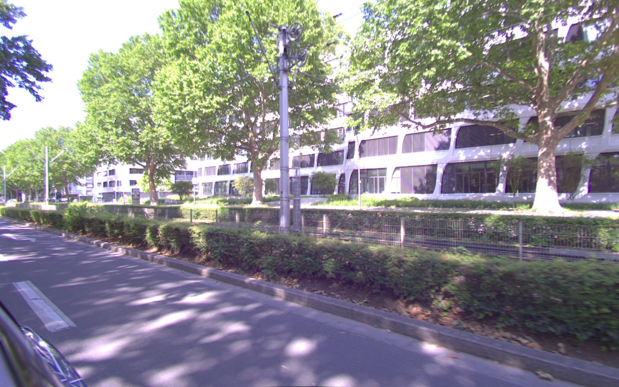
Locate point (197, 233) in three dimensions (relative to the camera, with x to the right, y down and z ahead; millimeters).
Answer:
(-2376, 885, 7124)

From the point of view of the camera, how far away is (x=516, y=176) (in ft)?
82.8

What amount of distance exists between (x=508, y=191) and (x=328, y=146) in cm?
1721

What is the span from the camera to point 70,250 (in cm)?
953

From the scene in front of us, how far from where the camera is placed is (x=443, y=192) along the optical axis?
33.5m

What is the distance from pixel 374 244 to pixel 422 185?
91.7 ft

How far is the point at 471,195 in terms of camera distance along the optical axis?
27385 millimetres

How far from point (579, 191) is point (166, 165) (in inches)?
2243

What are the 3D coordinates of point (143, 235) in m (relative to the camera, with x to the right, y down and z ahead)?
(-4.75, 1.22, 9.49)

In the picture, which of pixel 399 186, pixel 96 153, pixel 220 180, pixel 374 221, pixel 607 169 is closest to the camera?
pixel 374 221

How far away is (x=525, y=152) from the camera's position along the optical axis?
28.5 m

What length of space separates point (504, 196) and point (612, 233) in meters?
17.8

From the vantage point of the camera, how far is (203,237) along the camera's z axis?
293 inches

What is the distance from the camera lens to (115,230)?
438 inches

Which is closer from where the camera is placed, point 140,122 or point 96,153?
point 96,153

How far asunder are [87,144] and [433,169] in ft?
151

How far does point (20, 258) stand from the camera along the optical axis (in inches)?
317

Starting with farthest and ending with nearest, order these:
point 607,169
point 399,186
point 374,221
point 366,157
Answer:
1. point 366,157
2. point 399,186
3. point 607,169
4. point 374,221

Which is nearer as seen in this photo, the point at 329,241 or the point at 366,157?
the point at 329,241

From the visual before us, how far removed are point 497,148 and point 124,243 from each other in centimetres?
3139

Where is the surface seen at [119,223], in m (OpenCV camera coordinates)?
(-6.18, 1.03, 10.74)

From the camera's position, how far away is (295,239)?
34.1 feet

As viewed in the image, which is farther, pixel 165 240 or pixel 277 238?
pixel 277 238
